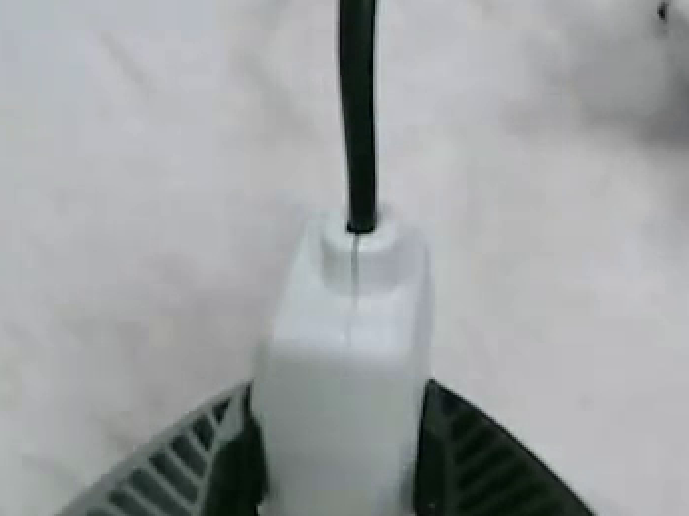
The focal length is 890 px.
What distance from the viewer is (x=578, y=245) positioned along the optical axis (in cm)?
15.0

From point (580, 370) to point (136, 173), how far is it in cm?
10.0

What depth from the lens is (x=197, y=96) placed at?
7.19 inches

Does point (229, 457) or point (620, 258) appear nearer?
point (229, 457)

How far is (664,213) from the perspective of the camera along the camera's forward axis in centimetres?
14.4

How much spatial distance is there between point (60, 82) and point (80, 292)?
4.7cm

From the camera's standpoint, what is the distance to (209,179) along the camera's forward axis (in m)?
0.182

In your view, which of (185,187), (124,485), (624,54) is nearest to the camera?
(124,485)

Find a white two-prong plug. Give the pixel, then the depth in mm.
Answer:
(344,419), 112 mm

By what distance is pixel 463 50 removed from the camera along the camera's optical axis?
15.7cm

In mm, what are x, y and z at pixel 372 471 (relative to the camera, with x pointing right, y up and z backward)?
(4, -27, -115)

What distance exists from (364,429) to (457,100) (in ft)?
0.228

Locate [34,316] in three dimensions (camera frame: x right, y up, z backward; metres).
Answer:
(-0.071, -0.013, -0.205)

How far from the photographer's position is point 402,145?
16.3 centimetres

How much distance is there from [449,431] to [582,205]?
0.052 m

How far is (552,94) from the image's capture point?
0.151m

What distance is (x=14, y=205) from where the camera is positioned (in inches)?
8.12

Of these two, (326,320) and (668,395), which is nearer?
(326,320)
